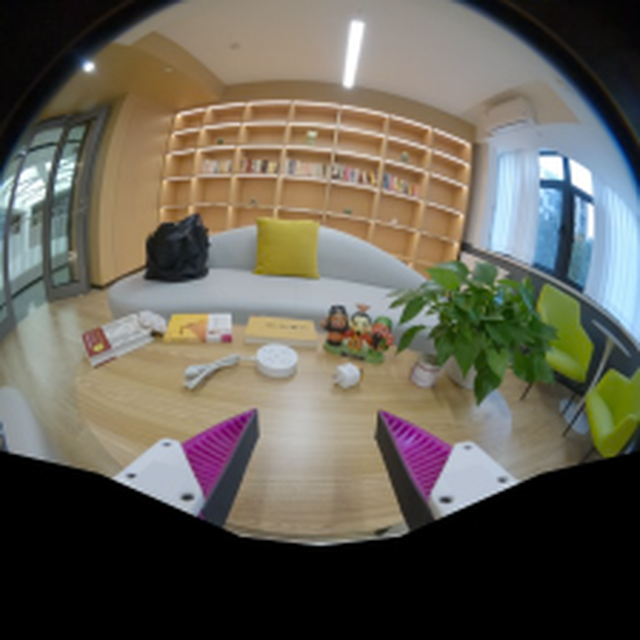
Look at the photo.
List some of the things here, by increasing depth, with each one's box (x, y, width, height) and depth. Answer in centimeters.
- green potted plant: [391, 260, 163, 146]; 42.5 cm
- white jar: [411, 354, 29, 35]; 57.1 cm
- white round power strip: [257, 343, 40, 34]; 57.2 cm
- yellow book: [163, 314, 68, 29]; 64.1 cm
- colorful figurine: [371, 317, 23, 34]; 64.7 cm
- colorful figurine: [320, 306, 29, 43]; 66.5 cm
- colorful figurine: [346, 303, 25, 48]; 66.7 cm
- yellow book: [246, 317, 71, 29]; 69.1 cm
- black bag: [146, 214, 63, 69]; 107.3 cm
- yellow pillow: [254, 217, 66, 63]; 145.0 cm
- grey sofa: [109, 226, 314, 111]; 159.4 cm

